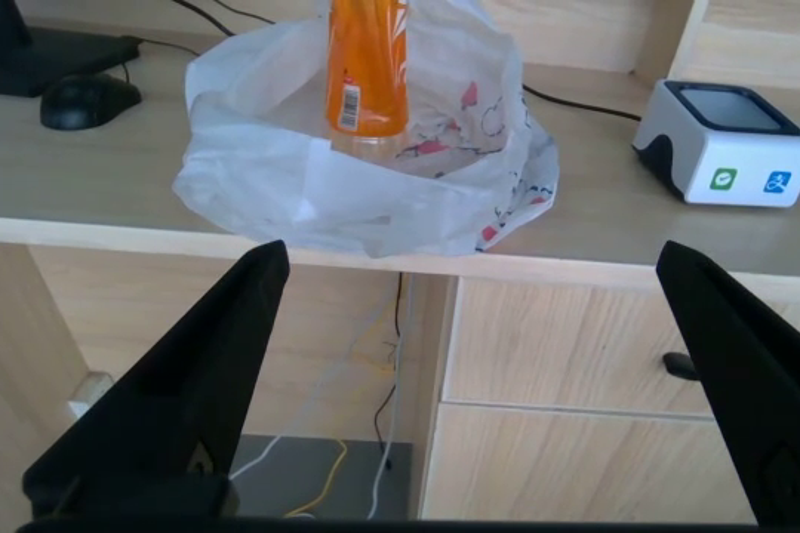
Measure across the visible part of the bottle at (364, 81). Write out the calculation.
True size ≈ 6.0 cm
Endpoints: (328, 81), (405, 81)
Apparent size = 405 − 328 = 77 px
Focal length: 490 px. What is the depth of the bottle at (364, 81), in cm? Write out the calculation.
Depth = focal length × true size ÷ apparent size = 490 × 6.0 ÷ 77 = 38.2 cm
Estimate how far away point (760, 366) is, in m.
0.088
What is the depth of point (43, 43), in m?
0.537
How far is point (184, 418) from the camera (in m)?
0.072
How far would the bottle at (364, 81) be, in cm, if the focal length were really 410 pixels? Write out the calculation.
Depth = focal length × true size ÷ apparent size = 410 × 6.0 ÷ 77 = 31.9 cm
